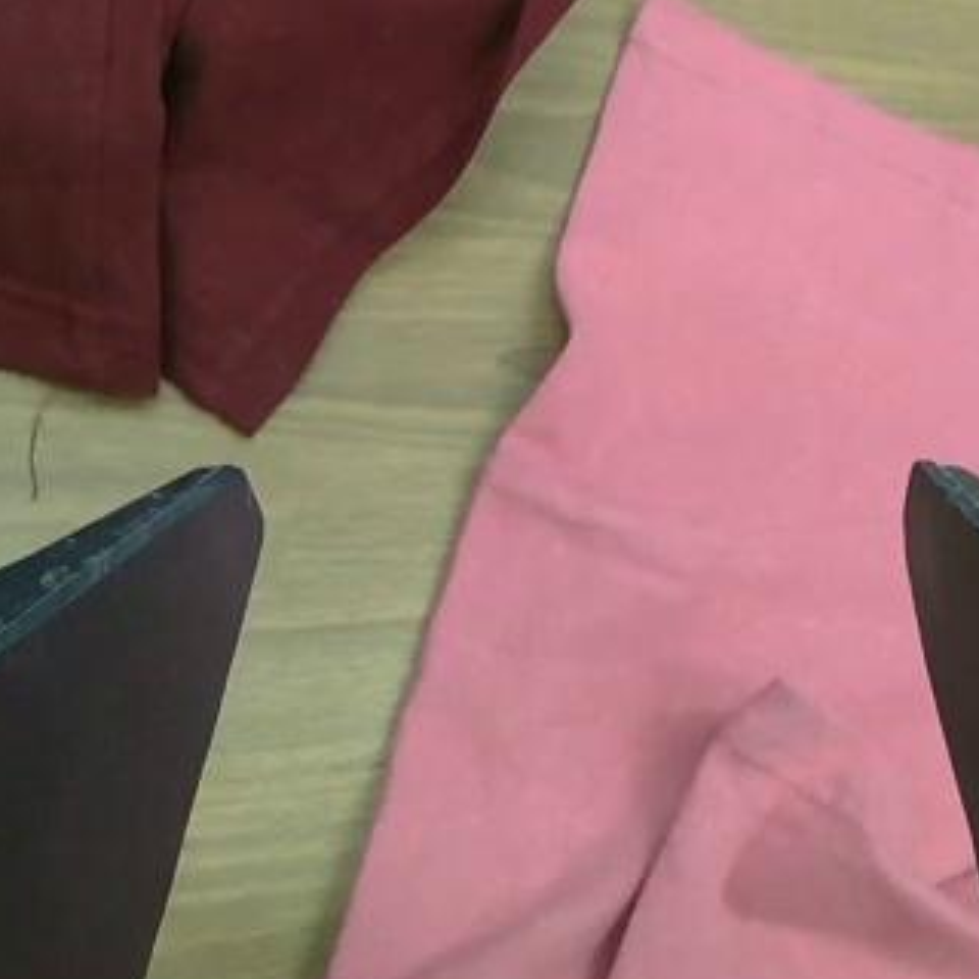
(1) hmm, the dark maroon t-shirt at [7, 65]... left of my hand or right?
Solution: left
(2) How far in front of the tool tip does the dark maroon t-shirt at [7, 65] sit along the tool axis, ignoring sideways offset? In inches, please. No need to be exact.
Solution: 4 inches
